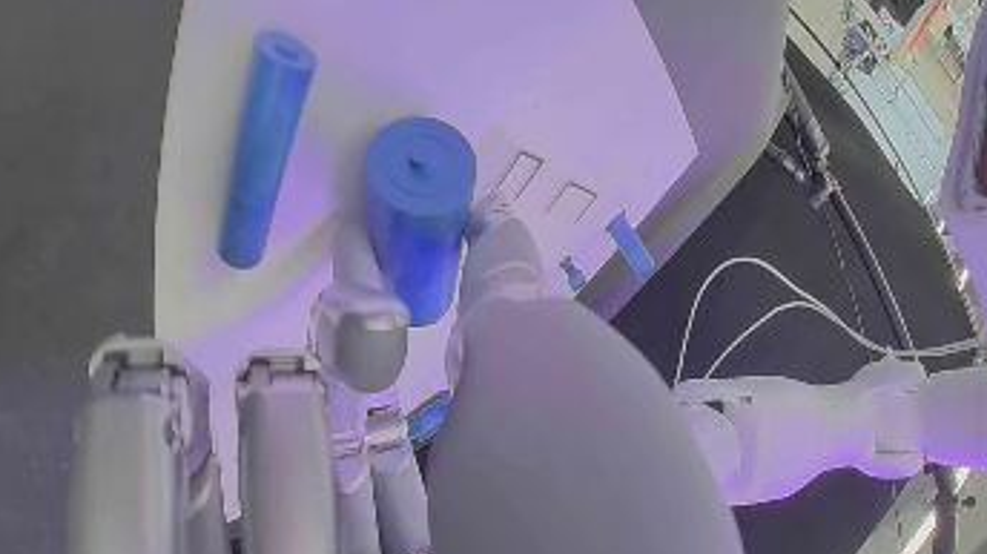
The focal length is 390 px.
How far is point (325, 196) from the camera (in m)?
0.118
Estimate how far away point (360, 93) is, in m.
0.098
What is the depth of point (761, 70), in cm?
25.5
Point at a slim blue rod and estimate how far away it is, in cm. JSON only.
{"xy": [265, 147], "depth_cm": 7.6}
